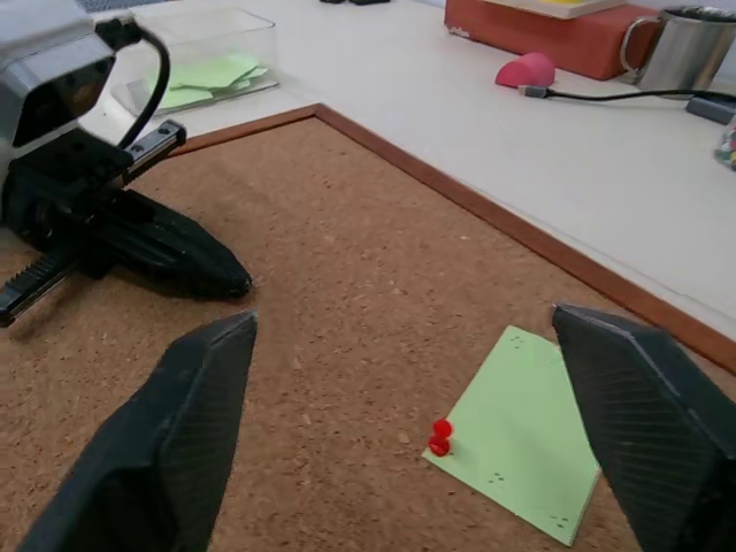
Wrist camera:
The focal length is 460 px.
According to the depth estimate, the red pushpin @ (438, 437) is 156 mm from the camera.
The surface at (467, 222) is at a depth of 261 mm.
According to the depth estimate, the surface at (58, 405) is 167 mm from the camera.
